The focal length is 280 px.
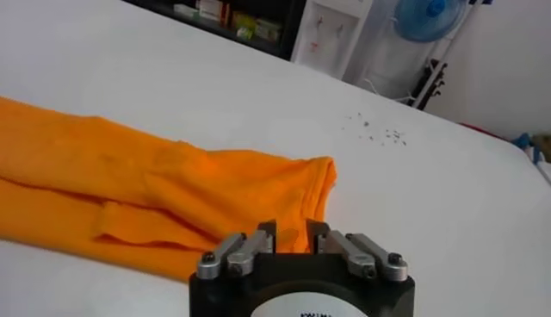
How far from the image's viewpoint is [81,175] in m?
0.253

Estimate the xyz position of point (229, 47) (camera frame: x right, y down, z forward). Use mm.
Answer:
(-105, -236, 594)

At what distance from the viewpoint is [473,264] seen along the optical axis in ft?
1.004

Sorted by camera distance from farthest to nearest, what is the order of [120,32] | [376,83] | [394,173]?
[376,83], [120,32], [394,173]

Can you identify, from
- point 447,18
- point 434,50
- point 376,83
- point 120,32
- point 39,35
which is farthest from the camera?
point 376,83

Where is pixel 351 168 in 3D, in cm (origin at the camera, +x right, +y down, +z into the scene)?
(9.9, 1.2, 38.3)

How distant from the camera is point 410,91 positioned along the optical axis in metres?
1.805

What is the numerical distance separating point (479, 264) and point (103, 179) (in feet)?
1.303

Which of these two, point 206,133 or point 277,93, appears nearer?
point 206,133

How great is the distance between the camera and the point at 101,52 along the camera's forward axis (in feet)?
1.460

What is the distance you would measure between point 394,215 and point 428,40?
1262mm

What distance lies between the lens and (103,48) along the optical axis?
0.457 metres

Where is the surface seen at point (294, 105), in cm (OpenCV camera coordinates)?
(2.5, -9.1, 47.5)

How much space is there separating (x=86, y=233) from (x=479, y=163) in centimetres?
56.9

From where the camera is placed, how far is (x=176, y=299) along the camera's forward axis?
0.208 metres

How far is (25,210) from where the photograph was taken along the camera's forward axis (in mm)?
227

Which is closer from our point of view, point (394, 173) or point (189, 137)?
point (189, 137)

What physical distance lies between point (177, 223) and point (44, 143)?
0.157m

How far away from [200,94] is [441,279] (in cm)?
38.6

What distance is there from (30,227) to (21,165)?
6.5 cm

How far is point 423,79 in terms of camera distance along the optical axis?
166.3cm

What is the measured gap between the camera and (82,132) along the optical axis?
293 millimetres
